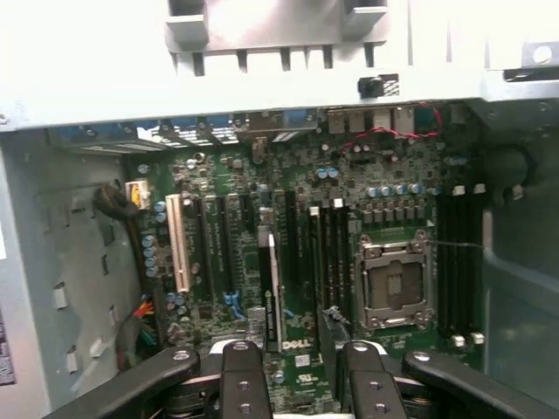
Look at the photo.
Check whether the width of the processor socket at (393, 272) is under 6 centimetres. (Y/N)
=> N
The processor socket at (393, 272) is how far from the motherboard at (341, 217)? No need to be exact. Don't use digits.
=> eight centimetres
Work out how far the motherboard at (341, 217) is from the camera's viewpoint. No need to be exact. Don't use digits.
=> thirty-one centimetres
